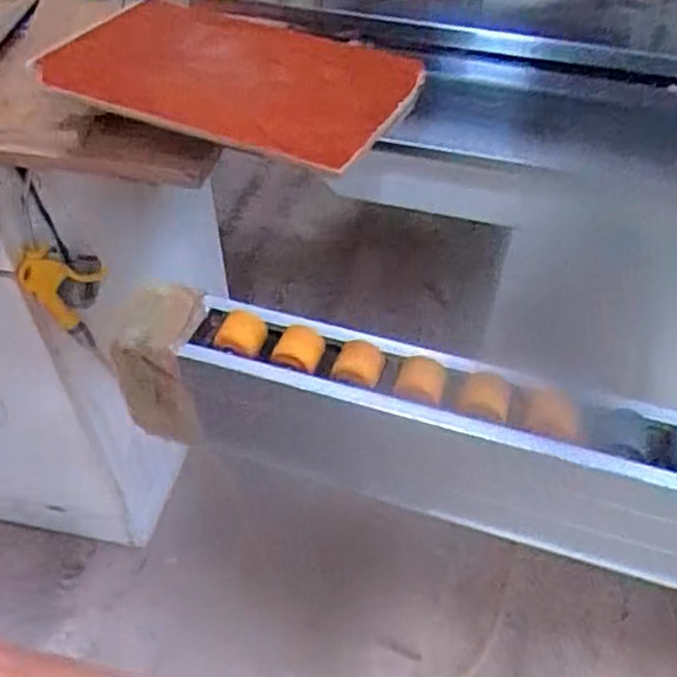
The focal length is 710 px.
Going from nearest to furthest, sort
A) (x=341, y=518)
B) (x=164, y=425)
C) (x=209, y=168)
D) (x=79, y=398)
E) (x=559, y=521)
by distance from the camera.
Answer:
(x=559, y=521), (x=164, y=425), (x=209, y=168), (x=79, y=398), (x=341, y=518)

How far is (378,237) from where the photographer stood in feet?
5.962

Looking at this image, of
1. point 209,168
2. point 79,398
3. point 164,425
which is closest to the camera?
point 164,425

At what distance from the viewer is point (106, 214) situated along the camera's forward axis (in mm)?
989

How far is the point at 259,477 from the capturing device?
1.315 meters

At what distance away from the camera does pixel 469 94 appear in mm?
687

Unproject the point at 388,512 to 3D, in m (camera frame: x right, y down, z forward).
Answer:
(0.087, 0.304, 1.249)

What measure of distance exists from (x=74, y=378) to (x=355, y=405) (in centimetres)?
66.6

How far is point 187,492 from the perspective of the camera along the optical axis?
133.3 centimetres

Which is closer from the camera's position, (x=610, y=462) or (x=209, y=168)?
(x=610, y=462)

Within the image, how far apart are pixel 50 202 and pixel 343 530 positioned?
0.723 meters

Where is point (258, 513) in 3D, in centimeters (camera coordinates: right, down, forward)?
(-14.6, 31.8, 129.8)

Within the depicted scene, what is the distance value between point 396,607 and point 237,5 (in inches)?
37.67

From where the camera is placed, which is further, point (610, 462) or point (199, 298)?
point (199, 298)

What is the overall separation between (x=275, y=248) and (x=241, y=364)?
1520 mm

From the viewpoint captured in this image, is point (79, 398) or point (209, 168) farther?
point (79, 398)

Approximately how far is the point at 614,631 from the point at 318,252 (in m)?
1.157

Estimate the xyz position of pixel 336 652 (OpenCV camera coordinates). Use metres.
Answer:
(-0.003, 0.505, 1.148)

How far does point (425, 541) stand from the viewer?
48.28 inches

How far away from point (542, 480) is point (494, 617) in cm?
86.8

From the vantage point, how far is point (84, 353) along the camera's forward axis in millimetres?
964

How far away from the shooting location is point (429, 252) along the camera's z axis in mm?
1792

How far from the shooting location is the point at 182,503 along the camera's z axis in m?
1.334
